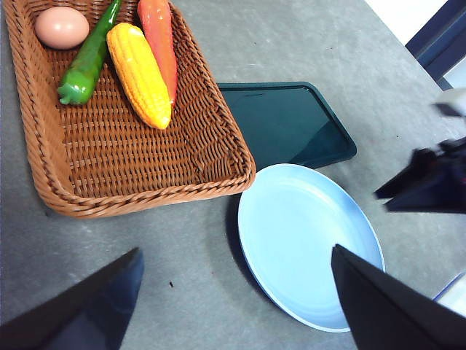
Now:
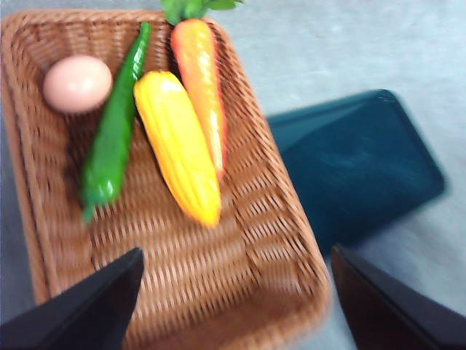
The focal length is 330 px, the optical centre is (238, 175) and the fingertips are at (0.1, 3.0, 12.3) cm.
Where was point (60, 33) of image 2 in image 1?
out of view
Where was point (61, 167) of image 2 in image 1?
[46, 77]
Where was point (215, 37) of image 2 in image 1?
[171, 11]
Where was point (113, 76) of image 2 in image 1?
[91, 27]
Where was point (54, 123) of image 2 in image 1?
[42, 51]
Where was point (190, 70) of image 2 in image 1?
[151, 27]
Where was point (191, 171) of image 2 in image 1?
[149, 85]
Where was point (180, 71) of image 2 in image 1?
[143, 28]
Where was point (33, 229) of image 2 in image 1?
[28, 100]
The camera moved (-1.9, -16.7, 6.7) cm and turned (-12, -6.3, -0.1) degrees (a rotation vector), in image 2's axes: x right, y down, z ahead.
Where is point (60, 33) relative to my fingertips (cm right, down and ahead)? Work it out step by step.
Match in image 1: out of view, so can't triangulate
Depth: about 28.3 cm
Right of the camera: about -15.1 cm
Down from the camera: about -12.1 cm
Offset = (right, down, depth) - fingertips = (-15.1, -12.1, 28.3) - (0.1, 3.0, 12.3) = (-15.2, -15.1, 16.0) cm
Between the fingers? no
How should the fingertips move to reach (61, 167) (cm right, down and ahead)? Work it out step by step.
Match in image 1: (46, 77)
Lens distortion: small
With the camera's turn undone = (46, 77) rotated by (12, 6.3, 0.1) degrees = (78, 4)
Parallax in y = 4 - 167 = -163 px
Pixels from centre = 4 - 175 = -171 px
Depth = (focal length * move down - pixels from centre * move ahead) / parallax = (330 * (-16.7) - (-171) * 6.7) / (-163) = (-5511 - (-1145.7)) / (-163) = -4365.3 / (-163) = 26.8 cm
Right of the camera = (x - centre x) * depth / focal length = (61 - 238) * 26.8 / 330 = -14.4 cm
Down from the camera = (y - centre y) * depth / focal length = (167 - 175) * 26.8 / 330 = -0.6 cm
Offset = (right, down, depth) - fingertips = (-14.4, -0.6, 26.8) - (0.1, 3.0, 12.3) = (-14.5, -3.6, 14.5) cm
Between the fingers? no
